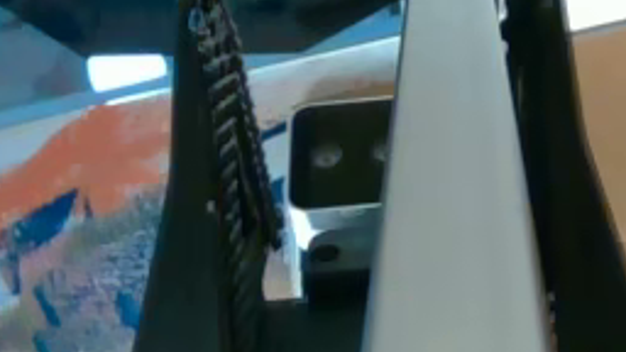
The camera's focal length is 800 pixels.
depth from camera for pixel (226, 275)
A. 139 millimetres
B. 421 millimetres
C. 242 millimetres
A
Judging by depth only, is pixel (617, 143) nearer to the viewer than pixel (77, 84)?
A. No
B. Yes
B
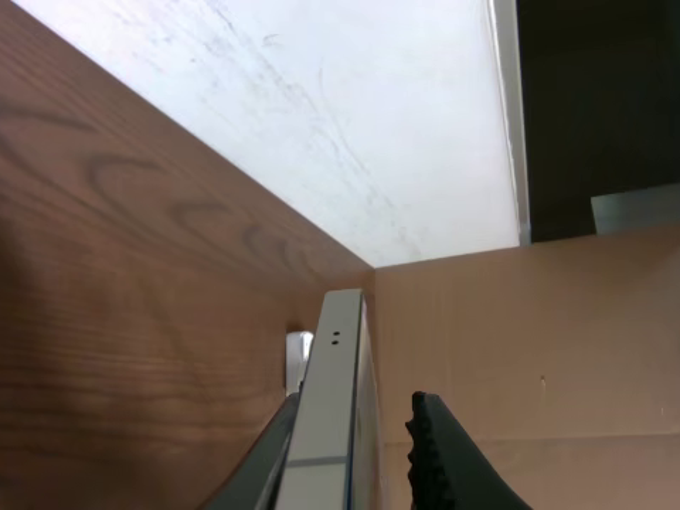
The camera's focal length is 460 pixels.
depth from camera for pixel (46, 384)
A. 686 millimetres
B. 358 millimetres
B
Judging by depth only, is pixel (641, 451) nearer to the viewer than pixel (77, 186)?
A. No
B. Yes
A
